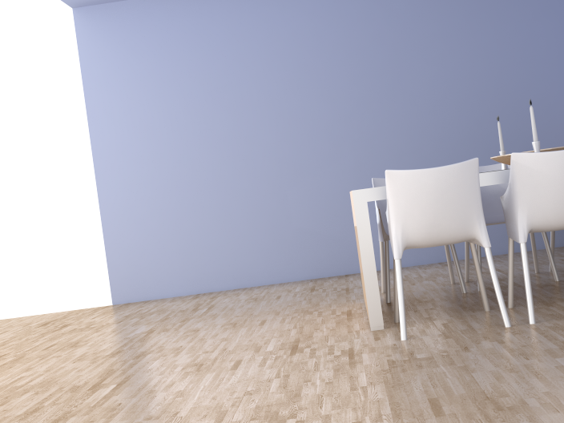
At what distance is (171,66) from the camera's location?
6.39 meters

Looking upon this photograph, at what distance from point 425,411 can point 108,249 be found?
473 cm

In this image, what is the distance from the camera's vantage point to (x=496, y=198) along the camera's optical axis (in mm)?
4733

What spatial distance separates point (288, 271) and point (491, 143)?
2118 millimetres

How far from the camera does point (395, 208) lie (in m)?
3.35

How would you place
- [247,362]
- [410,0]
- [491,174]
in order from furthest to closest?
[410,0] → [491,174] → [247,362]

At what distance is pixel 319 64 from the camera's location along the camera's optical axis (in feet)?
20.6

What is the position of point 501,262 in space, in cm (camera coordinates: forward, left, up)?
(564, -176, -41)

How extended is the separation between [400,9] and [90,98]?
289 cm

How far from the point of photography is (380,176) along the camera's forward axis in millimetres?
6252

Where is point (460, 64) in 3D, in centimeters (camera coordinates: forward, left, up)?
(617, -157, 129)

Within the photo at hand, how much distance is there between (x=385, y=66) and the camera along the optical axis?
20.4 ft

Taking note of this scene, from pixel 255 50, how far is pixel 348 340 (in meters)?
3.59

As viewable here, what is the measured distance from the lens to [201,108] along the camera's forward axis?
6.37m

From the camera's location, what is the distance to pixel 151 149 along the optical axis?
6418 millimetres

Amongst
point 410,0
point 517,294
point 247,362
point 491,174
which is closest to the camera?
point 247,362

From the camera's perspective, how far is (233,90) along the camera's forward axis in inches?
250

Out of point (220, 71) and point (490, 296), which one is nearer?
point (490, 296)

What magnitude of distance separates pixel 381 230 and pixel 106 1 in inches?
139

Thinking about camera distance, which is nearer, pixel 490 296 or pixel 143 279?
pixel 490 296

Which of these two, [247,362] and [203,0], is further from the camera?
[203,0]

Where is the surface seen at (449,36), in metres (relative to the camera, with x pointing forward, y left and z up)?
(6.18, -1.48, 1.54)

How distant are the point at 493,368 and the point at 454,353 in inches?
12.4
